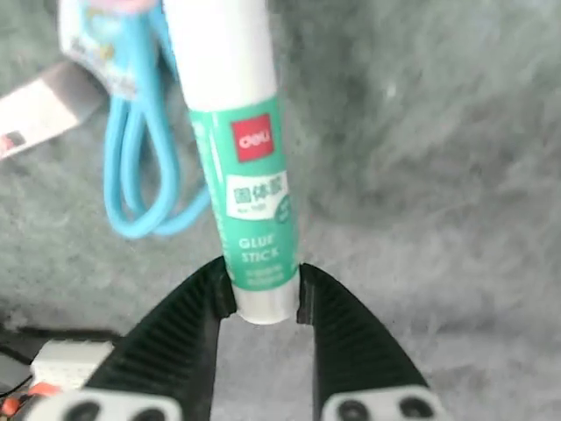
Is it the case that point 447,33 lies farther from the camera than point 18,204? (yes/no)
no
dist point 458,91 to point 18,204? Round it.
0.18 metres
Looking at this photo, what's the depth of point 284,192? Round it.
0.10 metres
Camera distance of point 397,252? Round it.
0.15 metres
